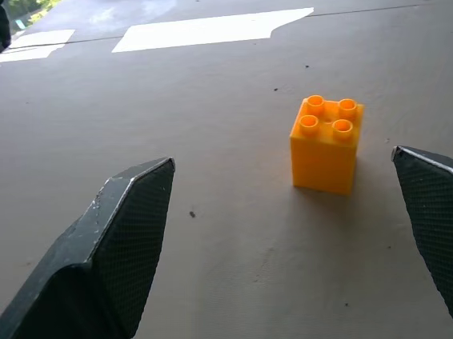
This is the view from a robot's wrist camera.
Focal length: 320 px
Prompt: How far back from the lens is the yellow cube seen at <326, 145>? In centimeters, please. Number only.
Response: 13.6

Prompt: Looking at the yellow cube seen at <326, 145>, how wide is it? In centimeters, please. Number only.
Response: 2.9

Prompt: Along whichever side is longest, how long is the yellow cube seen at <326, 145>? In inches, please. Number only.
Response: 1.7

